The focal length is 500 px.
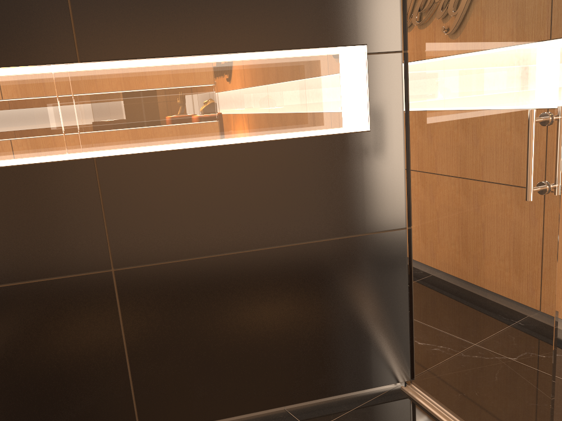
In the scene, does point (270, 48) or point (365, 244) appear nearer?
point (270, 48)

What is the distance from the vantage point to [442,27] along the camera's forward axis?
2.11 metres

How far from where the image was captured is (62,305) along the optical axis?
2.27 m

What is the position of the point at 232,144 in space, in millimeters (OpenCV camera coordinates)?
(-223, -306, 2299)

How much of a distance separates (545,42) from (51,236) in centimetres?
209

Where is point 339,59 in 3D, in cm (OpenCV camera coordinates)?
(27, -71, 233)

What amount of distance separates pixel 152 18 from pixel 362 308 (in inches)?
67.7

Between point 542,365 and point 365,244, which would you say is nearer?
point 542,365

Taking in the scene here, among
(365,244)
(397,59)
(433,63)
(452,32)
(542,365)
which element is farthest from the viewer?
(365,244)

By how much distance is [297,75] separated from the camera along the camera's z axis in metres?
2.30

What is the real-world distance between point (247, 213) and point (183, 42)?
2.69 feet

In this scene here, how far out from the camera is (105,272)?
228cm

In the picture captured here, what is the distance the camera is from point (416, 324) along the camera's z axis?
262cm

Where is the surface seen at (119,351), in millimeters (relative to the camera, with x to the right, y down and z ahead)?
(-767, 671, 2370)

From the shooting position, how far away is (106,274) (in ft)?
7.50

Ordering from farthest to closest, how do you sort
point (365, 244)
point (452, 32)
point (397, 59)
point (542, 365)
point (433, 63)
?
point (365, 244)
point (397, 59)
point (433, 63)
point (452, 32)
point (542, 365)

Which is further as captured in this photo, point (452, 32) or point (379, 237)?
point (379, 237)

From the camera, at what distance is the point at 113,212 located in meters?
2.24

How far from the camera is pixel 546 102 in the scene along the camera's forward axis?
171cm

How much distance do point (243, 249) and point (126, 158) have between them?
2.25ft

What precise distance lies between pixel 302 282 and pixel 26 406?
1.43m

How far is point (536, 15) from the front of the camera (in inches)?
66.7

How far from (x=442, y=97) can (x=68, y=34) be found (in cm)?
160
